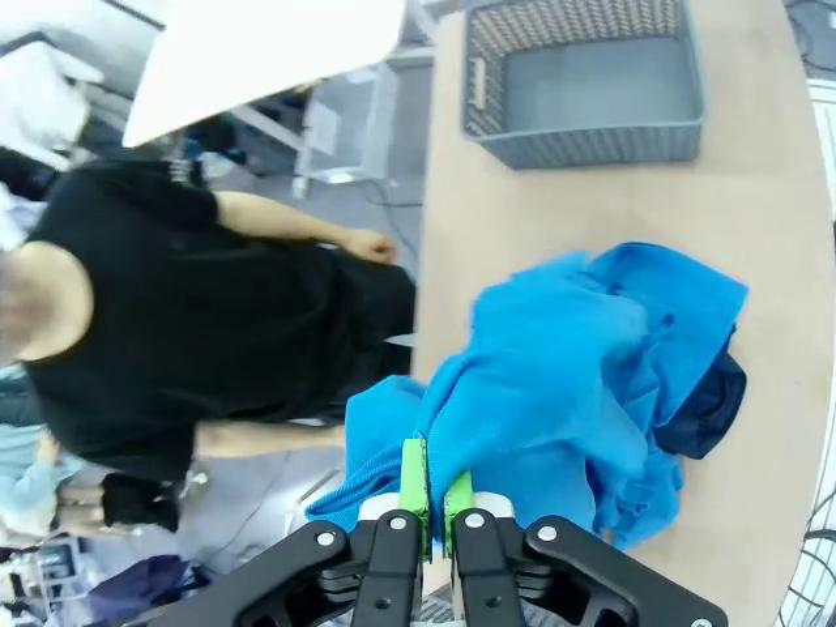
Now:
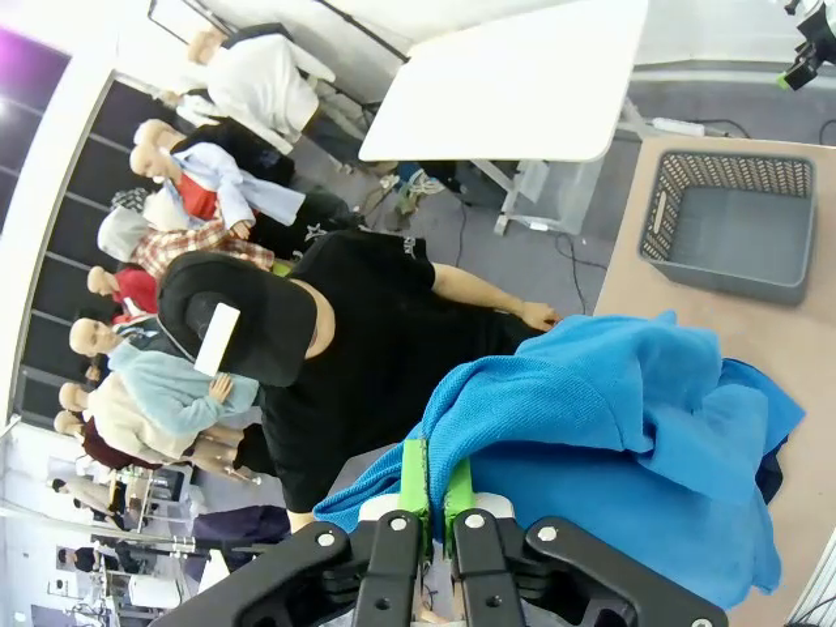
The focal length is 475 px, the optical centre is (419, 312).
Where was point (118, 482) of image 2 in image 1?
[11, 575]
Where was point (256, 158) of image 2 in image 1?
[29, 179]
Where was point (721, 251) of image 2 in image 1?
[572, 117]
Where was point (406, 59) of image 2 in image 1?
[162, 27]
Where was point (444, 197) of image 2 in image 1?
[235, 176]
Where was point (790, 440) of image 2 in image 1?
[740, 328]
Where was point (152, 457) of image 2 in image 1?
[23, 541]
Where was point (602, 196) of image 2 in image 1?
[403, 129]
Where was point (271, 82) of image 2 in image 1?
[36, 96]
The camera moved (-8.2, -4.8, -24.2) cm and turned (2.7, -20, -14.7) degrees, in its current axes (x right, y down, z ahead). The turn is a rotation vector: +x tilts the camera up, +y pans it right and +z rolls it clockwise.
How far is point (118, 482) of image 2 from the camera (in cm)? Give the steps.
Same point in image 1: (11, 575)
Lens distortion: too large to triangulate
Estimated depth ~ 416.8 cm
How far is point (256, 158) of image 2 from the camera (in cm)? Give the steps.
Same point in image 1: (29, 179)
Lens distortion: too large to triangulate
Estimated depth ~ 229.0 cm
